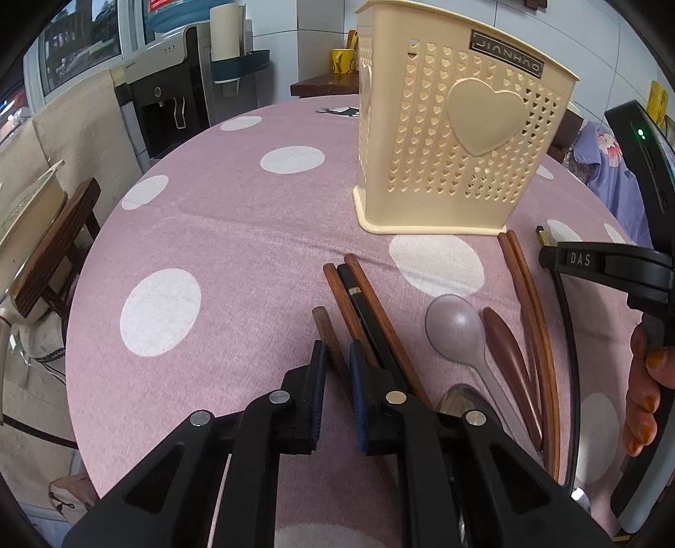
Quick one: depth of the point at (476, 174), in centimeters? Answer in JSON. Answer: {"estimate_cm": 14.2}
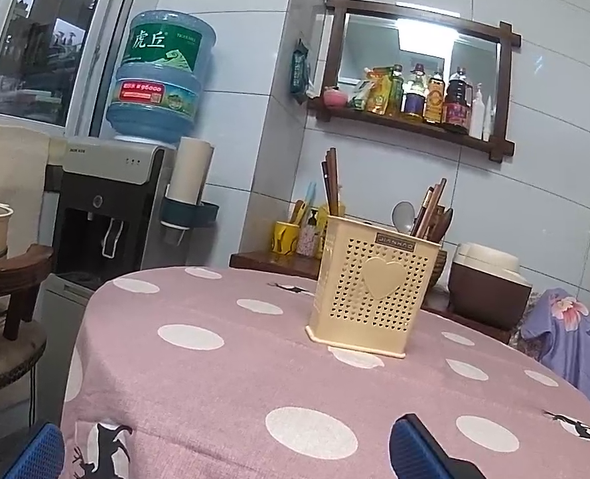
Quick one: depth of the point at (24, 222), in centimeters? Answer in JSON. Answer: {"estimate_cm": 93.3}
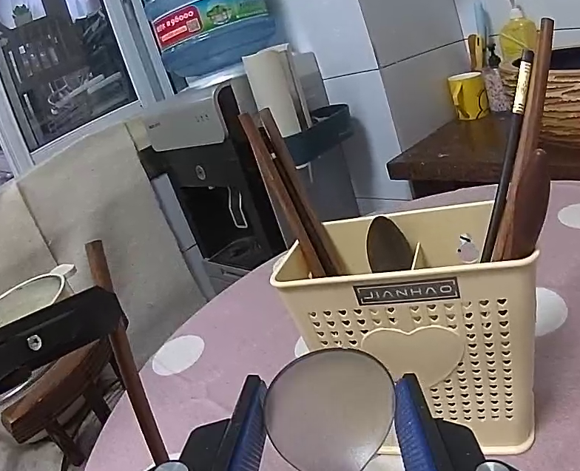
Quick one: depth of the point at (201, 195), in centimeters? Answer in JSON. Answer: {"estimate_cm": 109.1}
